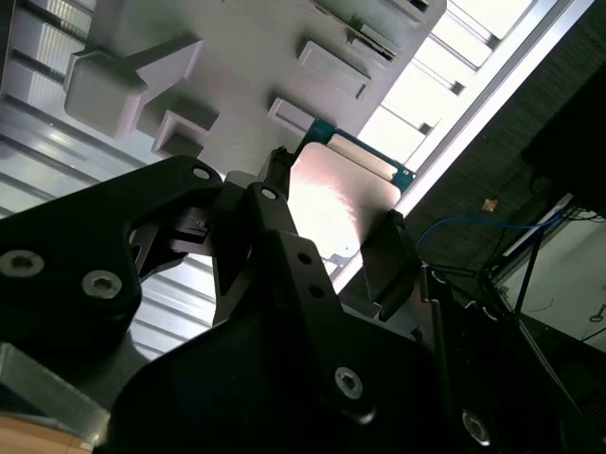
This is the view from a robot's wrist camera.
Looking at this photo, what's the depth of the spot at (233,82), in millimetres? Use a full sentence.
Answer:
The distance between the lens and the spot at (233,82) is 294 millimetres.
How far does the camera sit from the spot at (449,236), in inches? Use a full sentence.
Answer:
The z-distance from the camera to the spot at (449,236) is 54.1 inches.
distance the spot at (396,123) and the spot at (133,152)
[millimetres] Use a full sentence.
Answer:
The actual distance between the spot at (396,123) and the spot at (133,152) is close to 232 millimetres.
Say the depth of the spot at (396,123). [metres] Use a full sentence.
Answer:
The distance from the camera to the spot at (396,123) is 0.317 metres.
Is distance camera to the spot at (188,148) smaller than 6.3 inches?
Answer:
No.
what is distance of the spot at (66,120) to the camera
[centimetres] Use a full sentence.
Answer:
Measured from the camera, the spot at (66,120) is 31.8 centimetres away.
